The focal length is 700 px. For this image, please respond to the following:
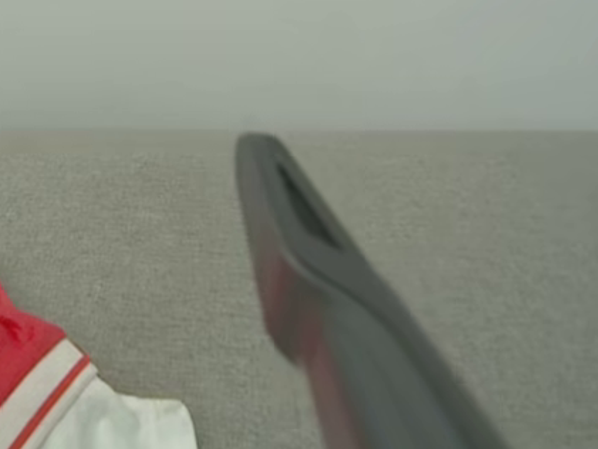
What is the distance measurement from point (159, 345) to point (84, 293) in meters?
0.052

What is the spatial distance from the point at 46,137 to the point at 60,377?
0.256m

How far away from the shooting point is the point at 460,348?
351mm

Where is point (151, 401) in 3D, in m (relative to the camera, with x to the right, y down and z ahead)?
(-0.062, 0.074, 0.300)

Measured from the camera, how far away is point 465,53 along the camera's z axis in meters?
0.669

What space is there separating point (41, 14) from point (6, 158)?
8.53 inches

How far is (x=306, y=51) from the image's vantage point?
651mm

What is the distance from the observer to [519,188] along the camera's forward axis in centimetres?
46.5

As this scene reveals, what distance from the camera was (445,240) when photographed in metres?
0.412

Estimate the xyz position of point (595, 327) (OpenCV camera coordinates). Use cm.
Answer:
(12.9, 4.4, 37.3)

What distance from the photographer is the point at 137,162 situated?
0.454m

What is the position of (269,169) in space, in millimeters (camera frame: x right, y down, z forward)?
(-4, -8, 101)

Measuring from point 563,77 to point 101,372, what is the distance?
1.755 ft

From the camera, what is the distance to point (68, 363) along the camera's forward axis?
284mm

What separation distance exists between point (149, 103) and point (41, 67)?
0.113 m

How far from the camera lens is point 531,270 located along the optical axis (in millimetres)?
399

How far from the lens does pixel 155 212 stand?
40.7 cm

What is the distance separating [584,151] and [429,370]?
47.0 centimetres
